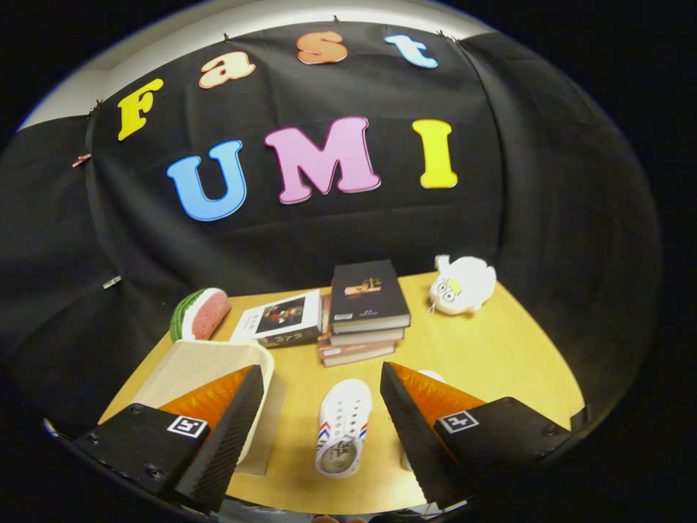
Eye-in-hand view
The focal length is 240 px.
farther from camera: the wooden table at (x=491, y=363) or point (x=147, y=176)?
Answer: point (x=147, y=176)
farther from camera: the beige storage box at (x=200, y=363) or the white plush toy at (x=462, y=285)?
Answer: the white plush toy
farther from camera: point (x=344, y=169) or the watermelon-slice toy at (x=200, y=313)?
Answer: point (x=344, y=169)
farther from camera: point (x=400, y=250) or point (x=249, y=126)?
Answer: point (x=400, y=250)
